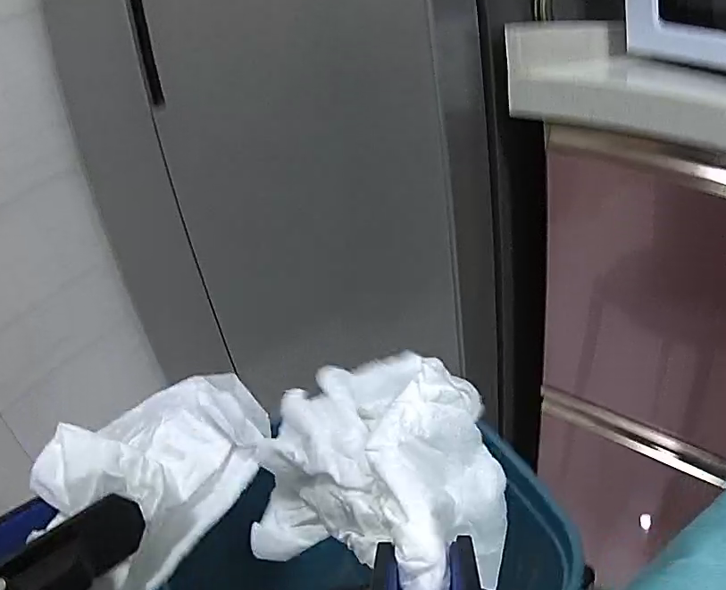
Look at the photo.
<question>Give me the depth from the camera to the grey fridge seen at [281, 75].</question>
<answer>Roughly 57.7 cm from the viewpoint.</answer>
